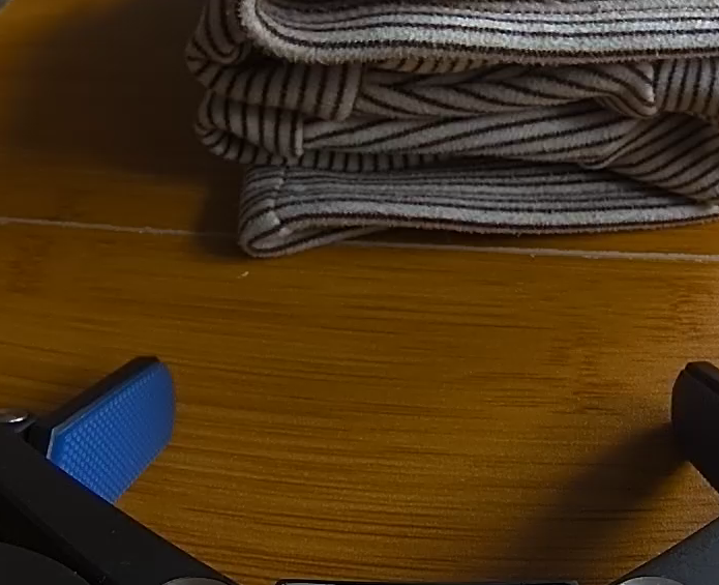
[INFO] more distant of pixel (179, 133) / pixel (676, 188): pixel (179, 133)
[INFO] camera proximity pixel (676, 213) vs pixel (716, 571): pixel (716, 571)
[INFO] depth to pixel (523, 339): 17.0 cm
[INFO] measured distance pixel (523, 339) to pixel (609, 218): 4.1 cm
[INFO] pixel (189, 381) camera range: 16.7 cm
